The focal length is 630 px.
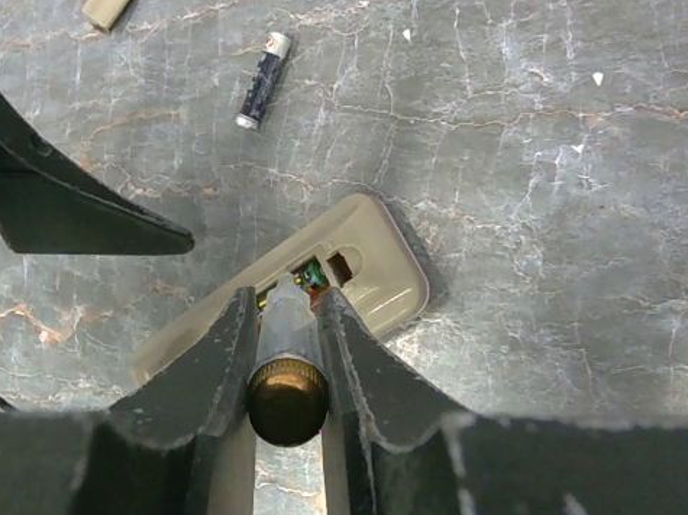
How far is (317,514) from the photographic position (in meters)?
0.24

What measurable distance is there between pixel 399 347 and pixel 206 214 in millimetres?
107

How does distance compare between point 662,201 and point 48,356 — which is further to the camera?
point 48,356

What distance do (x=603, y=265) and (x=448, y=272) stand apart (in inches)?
1.97

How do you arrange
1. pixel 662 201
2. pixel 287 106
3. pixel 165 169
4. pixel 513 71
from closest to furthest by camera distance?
pixel 662 201, pixel 513 71, pixel 287 106, pixel 165 169

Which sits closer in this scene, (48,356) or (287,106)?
(287,106)

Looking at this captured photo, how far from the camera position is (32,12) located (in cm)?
34.7

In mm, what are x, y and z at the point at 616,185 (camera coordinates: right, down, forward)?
(86, -23, 205)

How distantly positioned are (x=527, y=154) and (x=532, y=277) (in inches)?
1.66

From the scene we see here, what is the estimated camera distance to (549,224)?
213 millimetres

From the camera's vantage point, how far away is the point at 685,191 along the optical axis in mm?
197

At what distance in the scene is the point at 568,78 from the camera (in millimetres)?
214

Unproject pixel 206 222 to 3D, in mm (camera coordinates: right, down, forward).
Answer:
(-62, -16, 277)

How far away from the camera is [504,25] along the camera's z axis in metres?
0.23

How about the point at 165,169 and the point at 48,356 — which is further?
the point at 48,356

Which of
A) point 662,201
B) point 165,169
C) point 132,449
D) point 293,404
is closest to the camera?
point 132,449

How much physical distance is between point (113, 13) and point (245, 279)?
0.17m

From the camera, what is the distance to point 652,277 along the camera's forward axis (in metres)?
0.20

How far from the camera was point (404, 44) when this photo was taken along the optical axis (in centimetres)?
24.2

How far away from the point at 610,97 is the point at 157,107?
0.653 ft

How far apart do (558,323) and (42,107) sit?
0.947 ft

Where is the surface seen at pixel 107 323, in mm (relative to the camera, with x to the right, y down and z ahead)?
(-115, 32, 298)

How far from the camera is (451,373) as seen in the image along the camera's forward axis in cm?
22.3
